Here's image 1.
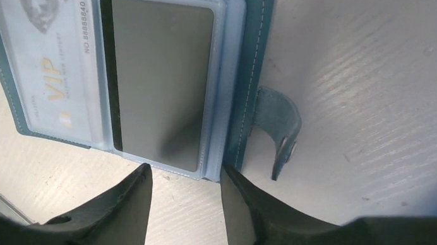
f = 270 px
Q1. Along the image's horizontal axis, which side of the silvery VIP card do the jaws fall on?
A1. Right.

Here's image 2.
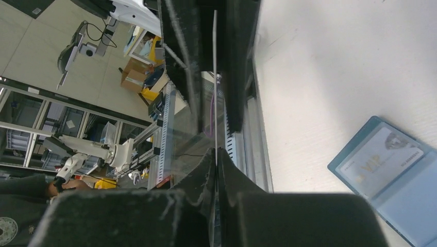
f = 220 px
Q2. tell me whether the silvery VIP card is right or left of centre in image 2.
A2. Right.

